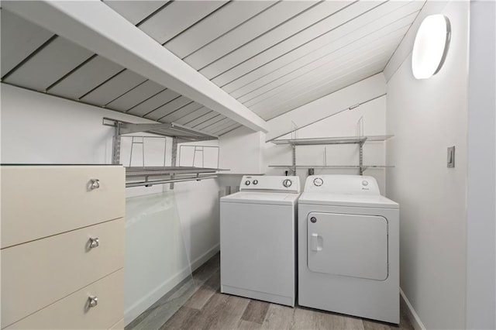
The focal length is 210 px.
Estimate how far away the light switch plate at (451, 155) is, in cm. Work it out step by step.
Opposite edges: (451, 146), (451, 168)
Physical size ≈ 11.5 cm
Apparent size = 168 - 146 = 22 px
Depth = focal length * physical size / apparent size = 210 * 11.5 / 22 = 109.8 cm
